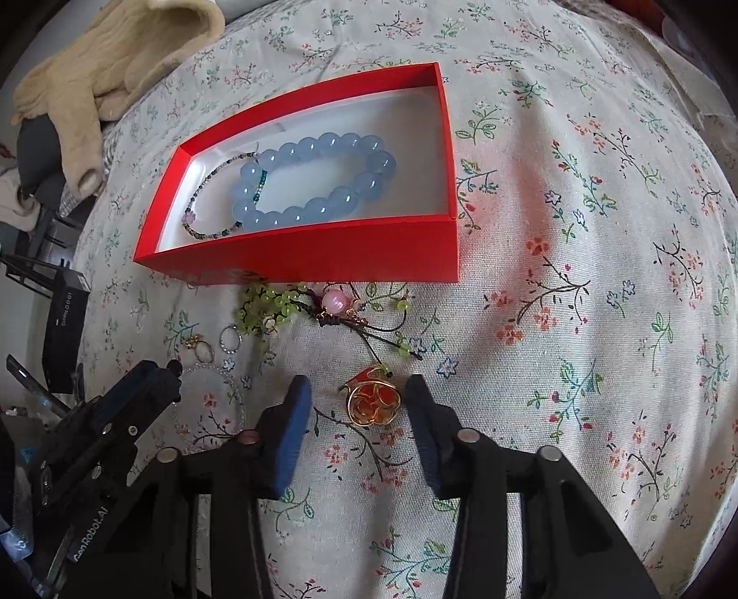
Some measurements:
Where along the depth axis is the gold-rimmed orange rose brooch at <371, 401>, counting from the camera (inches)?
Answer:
5.0 inches.
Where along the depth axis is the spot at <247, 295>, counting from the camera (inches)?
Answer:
6.6 inches.
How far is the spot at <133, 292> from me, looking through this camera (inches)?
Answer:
8.2 inches.
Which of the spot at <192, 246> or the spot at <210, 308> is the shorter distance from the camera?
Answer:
The spot at <192, 246>.
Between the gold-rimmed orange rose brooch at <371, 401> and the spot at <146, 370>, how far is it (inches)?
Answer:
4.8 inches.
